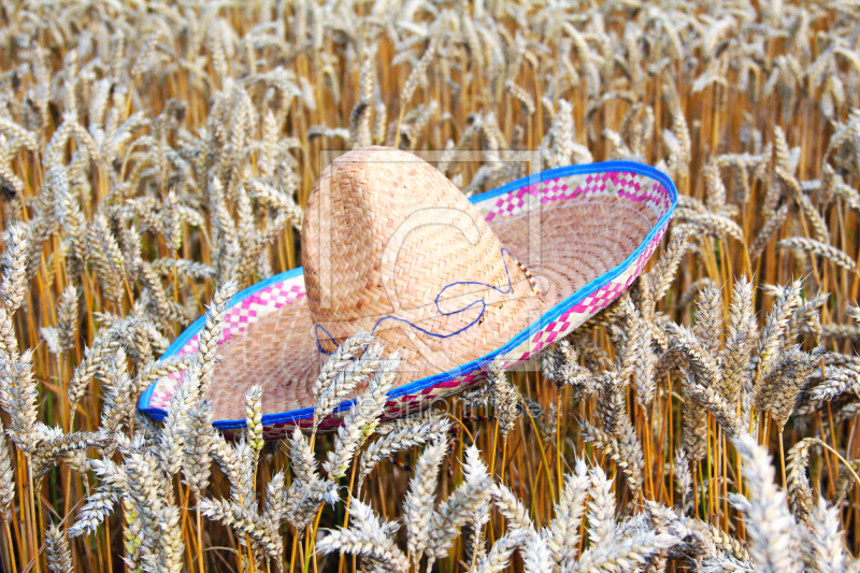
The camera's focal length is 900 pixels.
* **the straw hat crown physical width (meters):** 0.182
* **distance between the straw hat crown near <397, 249> and the straw sombrero near <428, 281> (meters):** 0.038
* **the straw sombrero tip-to-tip length (meters):** 0.502
